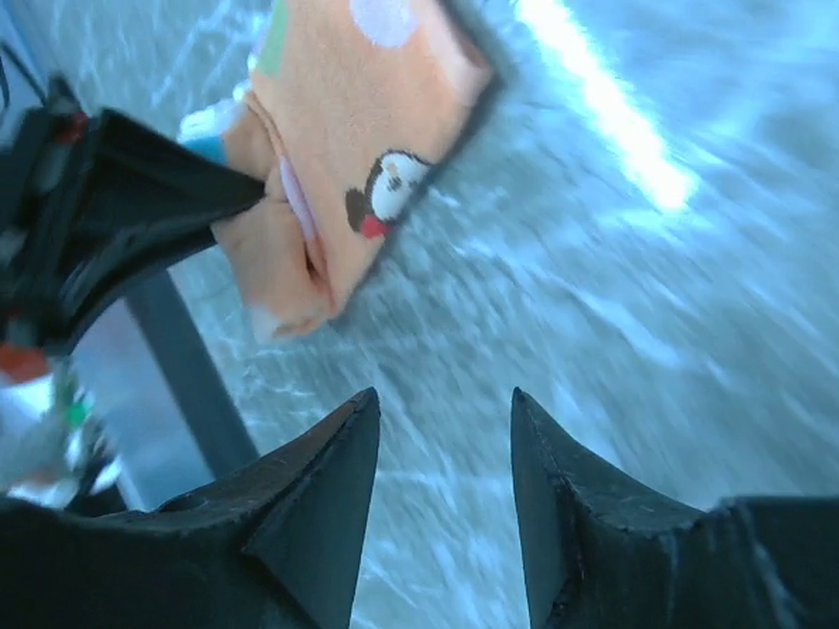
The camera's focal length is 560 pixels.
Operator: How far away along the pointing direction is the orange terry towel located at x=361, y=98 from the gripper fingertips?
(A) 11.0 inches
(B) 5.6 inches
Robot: B
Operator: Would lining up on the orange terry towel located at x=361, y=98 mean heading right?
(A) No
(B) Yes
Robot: A
